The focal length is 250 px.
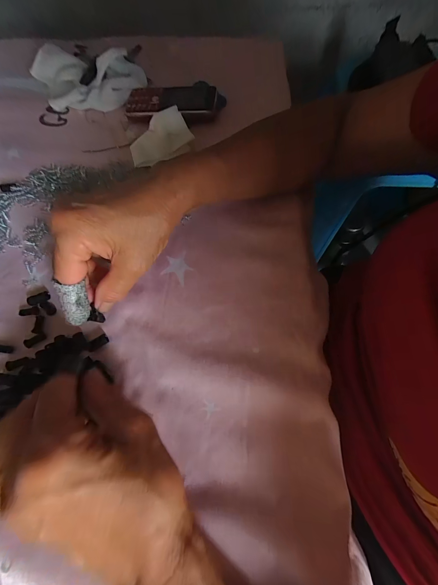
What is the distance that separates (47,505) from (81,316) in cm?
12.9

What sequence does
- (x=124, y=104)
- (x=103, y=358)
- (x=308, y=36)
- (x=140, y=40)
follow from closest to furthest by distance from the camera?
1. (x=103, y=358)
2. (x=124, y=104)
3. (x=140, y=40)
4. (x=308, y=36)

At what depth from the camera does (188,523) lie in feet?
0.44

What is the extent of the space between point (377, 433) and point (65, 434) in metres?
0.21

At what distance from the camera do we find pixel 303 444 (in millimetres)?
193

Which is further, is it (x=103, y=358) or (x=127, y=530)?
(x=103, y=358)

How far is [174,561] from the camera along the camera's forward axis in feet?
0.40

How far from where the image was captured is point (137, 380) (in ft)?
0.71

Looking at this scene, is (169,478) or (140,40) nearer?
(169,478)

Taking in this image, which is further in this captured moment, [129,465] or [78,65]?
[78,65]

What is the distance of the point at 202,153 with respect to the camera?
8.85 inches

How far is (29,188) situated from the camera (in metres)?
0.30

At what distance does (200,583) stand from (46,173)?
393 millimetres

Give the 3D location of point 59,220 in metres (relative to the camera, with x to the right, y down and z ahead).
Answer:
(-0.108, -0.049, 0.170)

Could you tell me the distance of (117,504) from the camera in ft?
0.41

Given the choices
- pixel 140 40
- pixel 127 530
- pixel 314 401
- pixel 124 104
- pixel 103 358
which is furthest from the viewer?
pixel 140 40

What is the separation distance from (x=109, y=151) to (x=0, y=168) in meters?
0.14

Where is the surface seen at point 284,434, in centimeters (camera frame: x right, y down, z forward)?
(5.1, 11.0, 19.5)

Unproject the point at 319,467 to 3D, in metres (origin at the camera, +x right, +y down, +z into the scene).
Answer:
(0.076, 0.132, 0.189)

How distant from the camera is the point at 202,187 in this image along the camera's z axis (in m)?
0.21

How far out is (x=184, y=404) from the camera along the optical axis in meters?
0.21

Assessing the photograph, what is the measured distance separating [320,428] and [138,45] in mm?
592

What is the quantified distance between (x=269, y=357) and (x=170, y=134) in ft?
0.92
